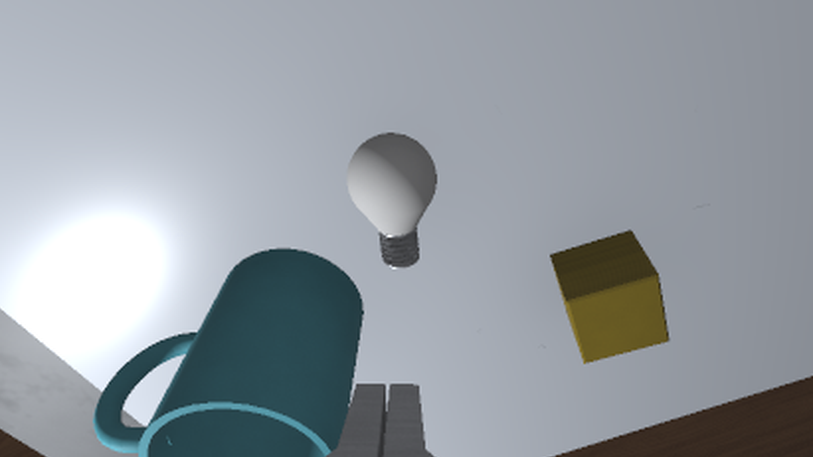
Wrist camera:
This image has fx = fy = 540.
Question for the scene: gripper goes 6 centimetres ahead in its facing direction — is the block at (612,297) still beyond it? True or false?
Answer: True
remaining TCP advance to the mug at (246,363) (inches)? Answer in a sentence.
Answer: Along the tool axis, the mug at (246,363) sits beyond the tool tip by 1.7 inches.
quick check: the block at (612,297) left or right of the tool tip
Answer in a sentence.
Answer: Relative to my fingers, the block at (612,297) is on my right.
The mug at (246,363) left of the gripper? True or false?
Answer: True
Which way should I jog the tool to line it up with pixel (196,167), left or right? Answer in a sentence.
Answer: In the photo, pixel (196,167) is found to the left of the gripper.
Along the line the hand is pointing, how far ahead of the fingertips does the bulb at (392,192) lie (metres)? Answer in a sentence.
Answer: The gripper's remaining advance to be level with the bulb at (392,192) is 0.087 metres.
